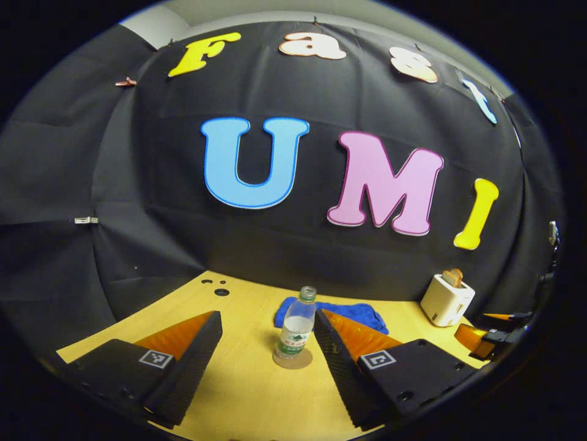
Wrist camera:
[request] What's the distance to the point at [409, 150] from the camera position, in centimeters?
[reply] I'd estimate 51.0 centimeters.
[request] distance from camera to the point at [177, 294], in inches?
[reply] Roughly 18.8 inches.
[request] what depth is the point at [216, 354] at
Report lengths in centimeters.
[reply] About 30.8 centimeters.
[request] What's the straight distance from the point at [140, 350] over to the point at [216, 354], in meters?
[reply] It's about 0.371 meters.
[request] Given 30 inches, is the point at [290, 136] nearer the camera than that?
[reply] yes
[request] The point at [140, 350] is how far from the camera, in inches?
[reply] 2.1 inches or so.
